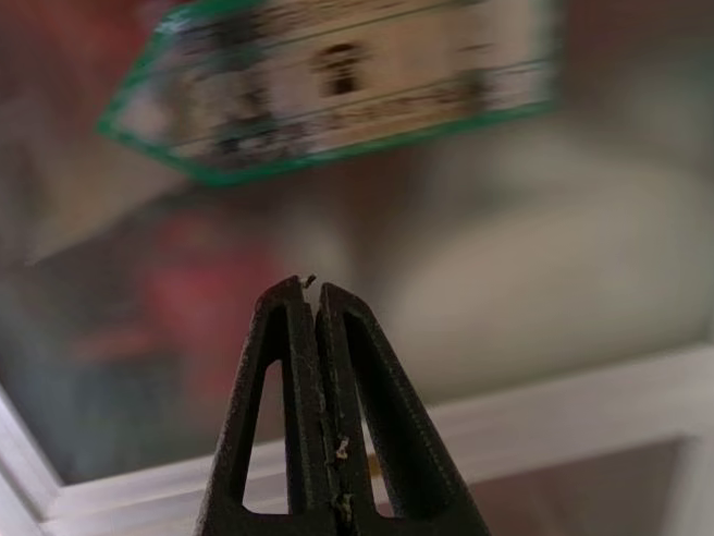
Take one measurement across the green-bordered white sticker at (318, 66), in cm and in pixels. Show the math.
Actual size ≈ 26.8 cm
Opposite edges: (101, 119), (558, 9)
Size in pixels = √((558 − 101)² + (119 − 9)²) = 470 px
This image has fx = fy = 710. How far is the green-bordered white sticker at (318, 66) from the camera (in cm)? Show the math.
Depth = focal length × actual size / size in pixels = 710 × 26.8 / 470 = 40.5 cm
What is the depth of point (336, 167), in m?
0.445
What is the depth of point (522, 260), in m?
0.503
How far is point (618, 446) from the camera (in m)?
0.622
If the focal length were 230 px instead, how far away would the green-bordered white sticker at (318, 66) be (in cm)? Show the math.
Depth = focal length × actual size / size in pixels = 230 × 26.8 / 470 = 13.1 cm
